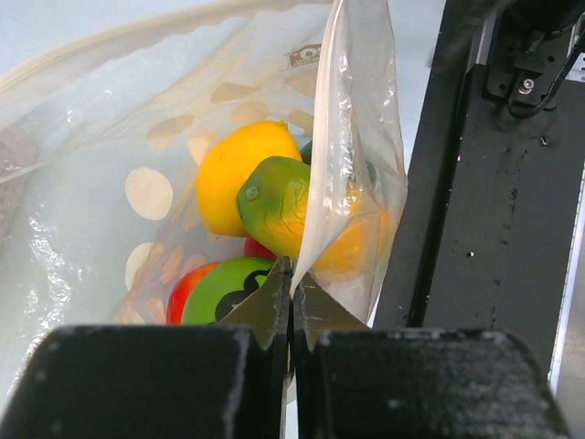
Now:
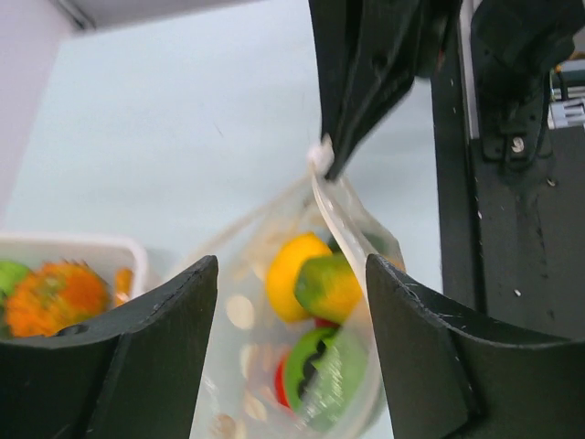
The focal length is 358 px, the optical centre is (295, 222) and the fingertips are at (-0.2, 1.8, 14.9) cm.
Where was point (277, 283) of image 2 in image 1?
[216, 177]
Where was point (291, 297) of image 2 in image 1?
[229, 202]
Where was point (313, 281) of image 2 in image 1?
[271, 189]
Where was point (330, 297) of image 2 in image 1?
[287, 221]
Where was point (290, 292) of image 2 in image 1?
[231, 194]
